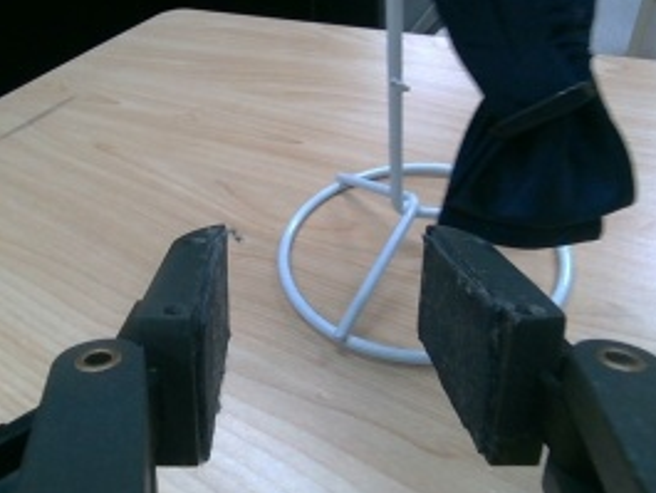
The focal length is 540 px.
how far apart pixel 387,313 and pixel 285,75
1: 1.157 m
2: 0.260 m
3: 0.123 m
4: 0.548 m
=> 2
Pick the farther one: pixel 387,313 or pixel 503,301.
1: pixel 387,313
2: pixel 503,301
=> 1
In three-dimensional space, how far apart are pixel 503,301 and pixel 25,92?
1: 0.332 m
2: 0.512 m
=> 2
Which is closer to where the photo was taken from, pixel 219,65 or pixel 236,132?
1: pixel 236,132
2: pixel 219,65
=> 1
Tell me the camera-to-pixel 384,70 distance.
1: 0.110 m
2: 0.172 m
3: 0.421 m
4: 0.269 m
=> 3
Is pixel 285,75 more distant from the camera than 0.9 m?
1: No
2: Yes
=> 1
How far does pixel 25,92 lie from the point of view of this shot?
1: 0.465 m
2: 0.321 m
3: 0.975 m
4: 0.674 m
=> 1
